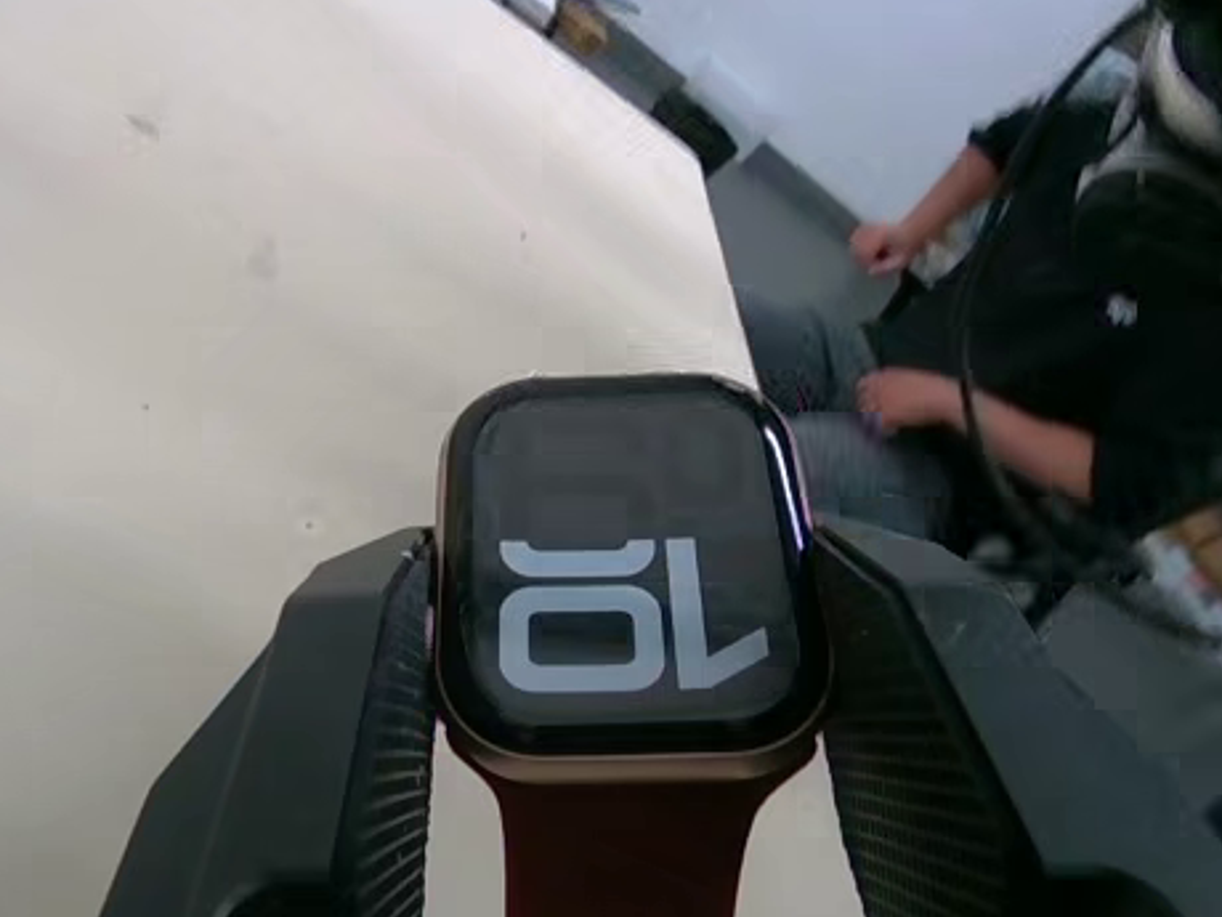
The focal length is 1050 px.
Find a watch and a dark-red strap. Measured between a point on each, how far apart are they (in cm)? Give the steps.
Watch: pixel (633, 665), depth: about 8.8 cm
Dark-red strap: pixel (622, 873), depth: about 9.1 cm
Gap in the image plane: about 1.9 cm
Depth gap = 9.1 - 8.8 = 0.3 cm
Total distance = sqrt(gap in the image plane^2 + depth gap^2) = sqrt(1.9^2 + 0.3^2) = 1.9 cm
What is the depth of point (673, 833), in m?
0.09
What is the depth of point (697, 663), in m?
0.09
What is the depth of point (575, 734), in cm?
8.5
